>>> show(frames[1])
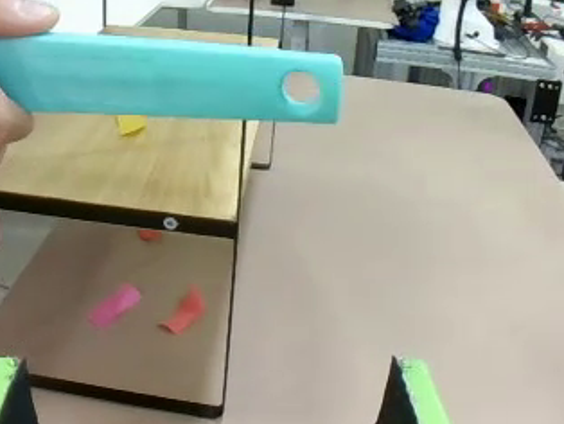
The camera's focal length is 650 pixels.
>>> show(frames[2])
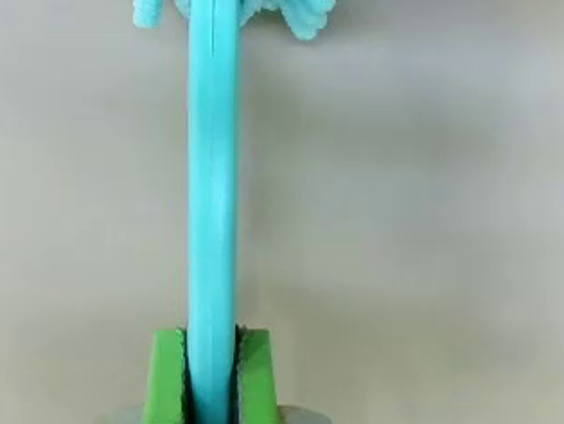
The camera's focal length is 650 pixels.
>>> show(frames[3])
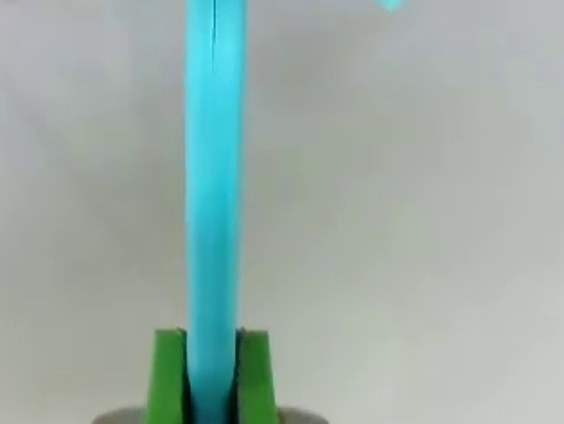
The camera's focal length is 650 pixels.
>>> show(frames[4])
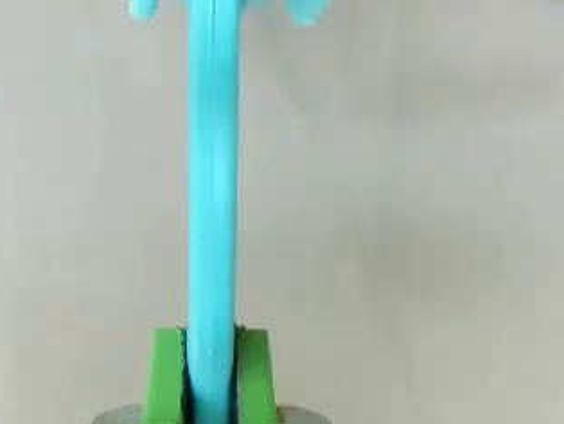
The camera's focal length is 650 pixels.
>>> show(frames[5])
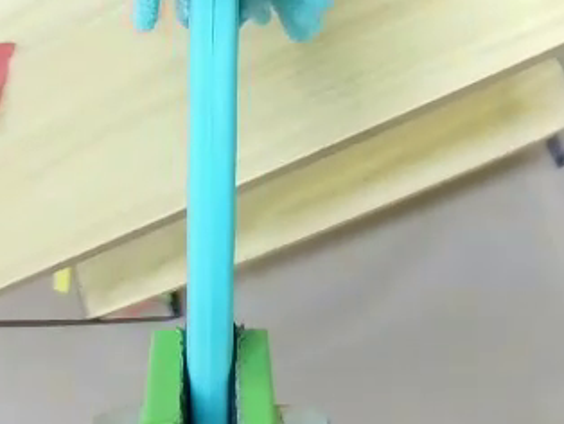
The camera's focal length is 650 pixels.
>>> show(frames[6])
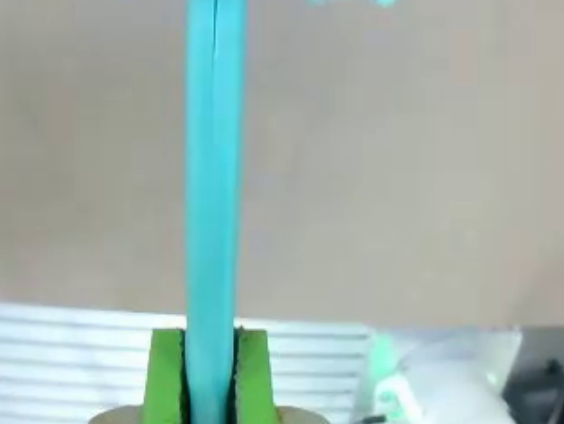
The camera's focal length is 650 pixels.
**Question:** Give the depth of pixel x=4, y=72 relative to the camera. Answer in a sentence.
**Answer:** Its depth is about 479 mm.

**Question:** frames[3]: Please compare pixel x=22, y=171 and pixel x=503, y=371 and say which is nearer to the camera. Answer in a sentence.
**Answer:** The closer one is pixel x=22, y=171.

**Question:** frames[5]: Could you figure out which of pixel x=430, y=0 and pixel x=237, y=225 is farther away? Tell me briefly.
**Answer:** Pixel x=237, y=225.

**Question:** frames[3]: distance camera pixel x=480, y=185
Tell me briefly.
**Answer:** Close to 335 mm.

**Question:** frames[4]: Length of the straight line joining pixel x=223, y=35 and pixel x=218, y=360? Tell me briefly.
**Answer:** roughly 63 mm

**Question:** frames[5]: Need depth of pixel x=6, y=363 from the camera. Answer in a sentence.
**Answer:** I'd estimate 710 mm.

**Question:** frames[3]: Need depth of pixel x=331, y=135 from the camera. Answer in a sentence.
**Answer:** I'd estimate 324 mm.

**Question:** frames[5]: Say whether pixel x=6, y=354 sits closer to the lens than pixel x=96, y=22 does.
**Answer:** no

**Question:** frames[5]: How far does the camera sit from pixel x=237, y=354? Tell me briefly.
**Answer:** Looks like 134 mm.

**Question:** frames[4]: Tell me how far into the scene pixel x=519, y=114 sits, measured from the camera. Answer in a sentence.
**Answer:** The depth is 357 mm.

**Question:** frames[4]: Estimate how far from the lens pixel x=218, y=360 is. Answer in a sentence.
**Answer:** The camera is 127 mm from pixel x=218, y=360.

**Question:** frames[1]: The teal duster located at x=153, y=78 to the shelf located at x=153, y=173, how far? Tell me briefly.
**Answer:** About 165 mm, straight-line.

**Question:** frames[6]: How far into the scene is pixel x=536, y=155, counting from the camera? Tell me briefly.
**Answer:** About 623 mm from the camera.

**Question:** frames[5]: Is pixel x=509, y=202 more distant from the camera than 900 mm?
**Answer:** no

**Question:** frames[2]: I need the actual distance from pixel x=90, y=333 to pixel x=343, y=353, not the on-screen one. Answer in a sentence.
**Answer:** That's roughly 89 mm.

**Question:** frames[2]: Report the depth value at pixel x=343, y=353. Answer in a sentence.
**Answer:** The depth is 211 mm.

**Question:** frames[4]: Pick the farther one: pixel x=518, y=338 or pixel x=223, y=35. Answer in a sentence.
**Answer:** Pixel x=518, y=338 is farther.

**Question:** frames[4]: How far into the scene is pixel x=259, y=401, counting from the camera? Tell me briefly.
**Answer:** Roughly 123 mm from the viewpoint.

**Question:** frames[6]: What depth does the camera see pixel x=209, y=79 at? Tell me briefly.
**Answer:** About 118 mm.

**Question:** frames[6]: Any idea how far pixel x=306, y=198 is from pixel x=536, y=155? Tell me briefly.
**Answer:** Somewhere around 242 mm.

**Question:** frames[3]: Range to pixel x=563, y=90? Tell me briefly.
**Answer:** 320 mm.

